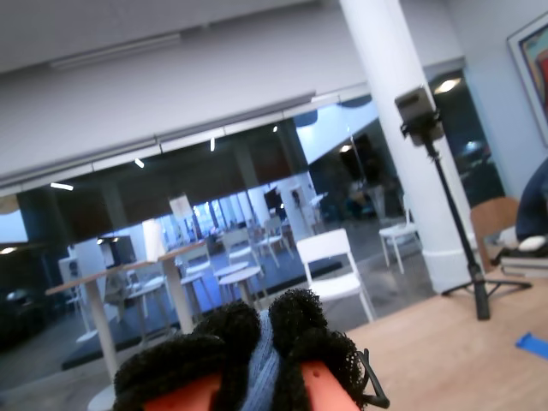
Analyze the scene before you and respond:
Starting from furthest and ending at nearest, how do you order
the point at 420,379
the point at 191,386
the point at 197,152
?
the point at 197,152 > the point at 420,379 > the point at 191,386

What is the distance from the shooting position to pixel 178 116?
2965 mm

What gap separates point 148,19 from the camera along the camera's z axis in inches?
100.49

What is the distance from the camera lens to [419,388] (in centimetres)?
58.3

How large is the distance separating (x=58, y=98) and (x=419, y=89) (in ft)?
10.160

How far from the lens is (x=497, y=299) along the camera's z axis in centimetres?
80.6

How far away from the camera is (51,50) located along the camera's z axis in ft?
8.275

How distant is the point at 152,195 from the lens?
3.291 meters

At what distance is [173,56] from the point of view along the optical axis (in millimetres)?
2928

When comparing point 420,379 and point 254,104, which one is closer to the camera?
point 420,379

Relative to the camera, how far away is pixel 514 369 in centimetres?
53.8

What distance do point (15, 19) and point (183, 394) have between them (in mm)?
3032

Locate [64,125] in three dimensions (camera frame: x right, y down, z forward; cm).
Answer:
(-176.3, -75.8, 277.3)

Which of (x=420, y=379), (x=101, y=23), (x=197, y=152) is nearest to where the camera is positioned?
(x=420, y=379)

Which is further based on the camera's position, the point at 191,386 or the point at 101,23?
the point at 101,23

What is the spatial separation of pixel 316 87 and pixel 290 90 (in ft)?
0.985

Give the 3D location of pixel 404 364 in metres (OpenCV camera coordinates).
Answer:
(0.358, 0.368, 0.672)

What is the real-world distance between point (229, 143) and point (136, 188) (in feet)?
3.903

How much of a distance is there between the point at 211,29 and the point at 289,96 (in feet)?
3.422

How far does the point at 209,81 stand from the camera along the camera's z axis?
300.6cm

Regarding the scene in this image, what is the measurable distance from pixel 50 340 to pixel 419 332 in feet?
11.817

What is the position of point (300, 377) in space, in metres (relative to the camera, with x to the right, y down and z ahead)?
(0.014, 0.047, 0.080)
